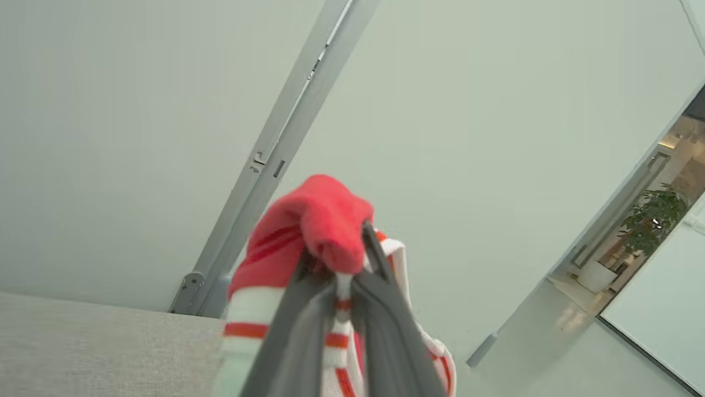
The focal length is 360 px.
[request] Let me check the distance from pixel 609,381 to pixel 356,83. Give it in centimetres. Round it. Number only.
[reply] 263
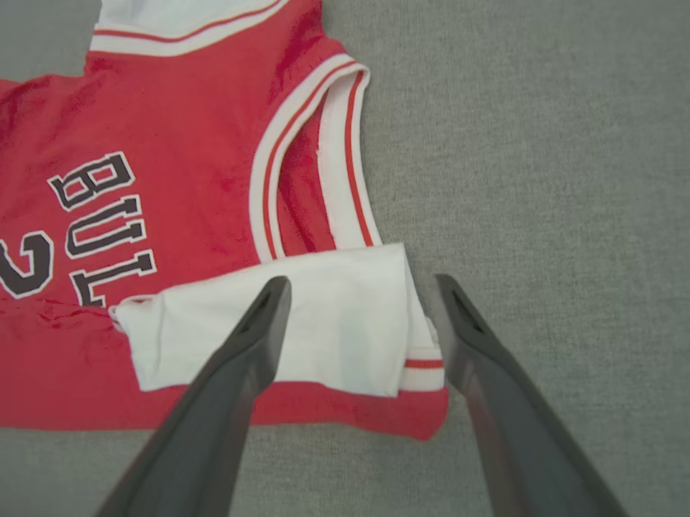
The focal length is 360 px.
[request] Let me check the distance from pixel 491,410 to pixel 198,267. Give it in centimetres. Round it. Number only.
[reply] 16
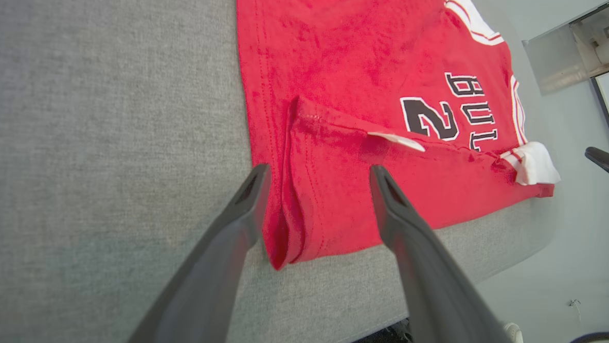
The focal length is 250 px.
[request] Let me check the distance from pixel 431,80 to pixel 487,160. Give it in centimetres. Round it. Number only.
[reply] 11
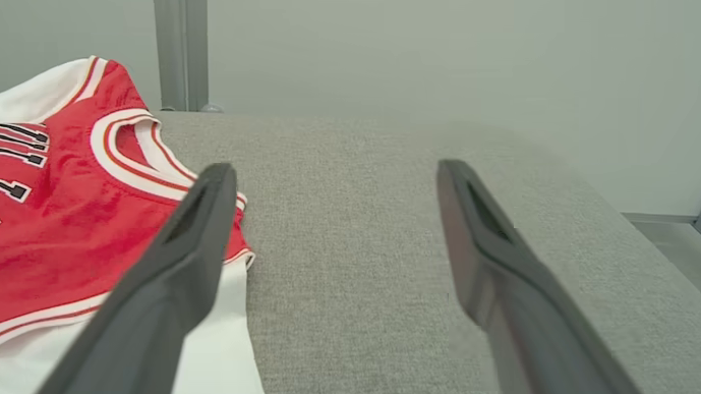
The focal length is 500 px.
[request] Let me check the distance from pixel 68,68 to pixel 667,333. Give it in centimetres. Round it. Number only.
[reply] 50
